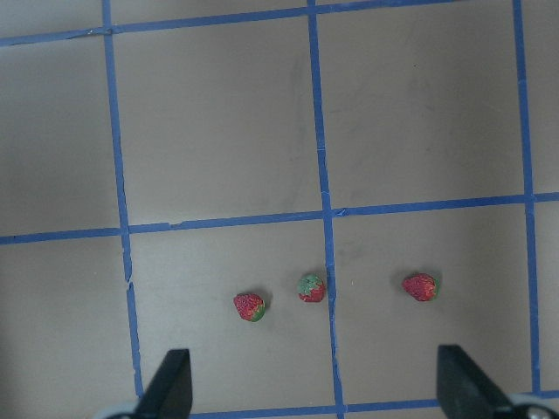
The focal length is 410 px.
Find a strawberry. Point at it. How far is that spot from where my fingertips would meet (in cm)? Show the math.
Where the fingertips would meet: pixel (311, 356), depth: about 16.0 cm
Strawberry: pixel (249, 305), depth: about 46.7 cm
Ahead = object depth - fingertip depth = 46.7 - 16.0 = 30.7 cm
Right of the fingertips: about -4.8 cm
Down from the fingertips: about 5.1 cm
Straight-line distance = sqrt(ahead^2 + right^2 + down^2) = sqrt(30.7^2 + (-4.8)^2 + 5.1^2) = 31.5 cm
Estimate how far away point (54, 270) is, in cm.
49.4
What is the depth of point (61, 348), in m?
0.50
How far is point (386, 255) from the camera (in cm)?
48.3
